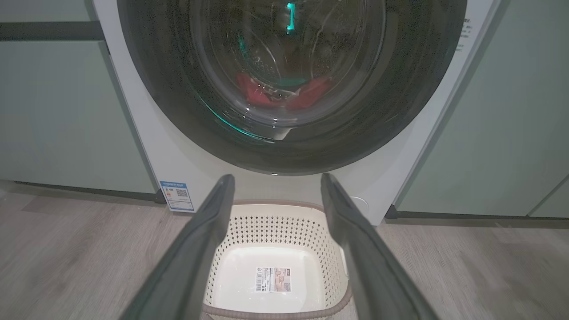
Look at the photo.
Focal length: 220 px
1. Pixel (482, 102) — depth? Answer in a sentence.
From where the picture was taken, pixel (482, 102) is about 16.3 inches away.
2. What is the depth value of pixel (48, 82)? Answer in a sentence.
Pixel (48, 82) has a depth from the camera of 16.7 inches.
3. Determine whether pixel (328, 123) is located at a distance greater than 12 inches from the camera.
yes
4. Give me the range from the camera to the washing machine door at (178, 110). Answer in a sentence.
From the lens, the washing machine door at (178, 110) is about 15.8 inches away.
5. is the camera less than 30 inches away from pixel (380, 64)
yes
